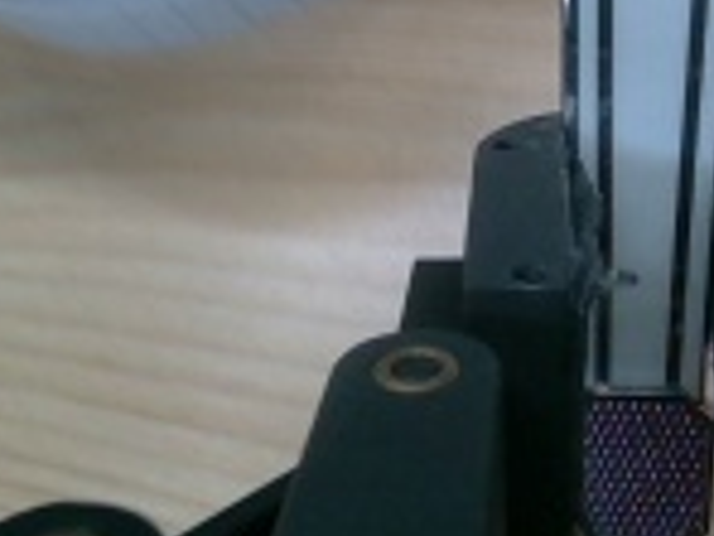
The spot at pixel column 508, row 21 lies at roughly 18.0 centimeters from the camera.
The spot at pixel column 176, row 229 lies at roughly 19.6 centimeters from the camera.
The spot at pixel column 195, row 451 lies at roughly 18.0 centimeters from the camera.
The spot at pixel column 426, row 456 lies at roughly 6.5 centimeters from the camera.
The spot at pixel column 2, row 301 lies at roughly 20.7 centimeters from the camera.
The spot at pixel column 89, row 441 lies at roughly 18.9 centimeters from the camera.
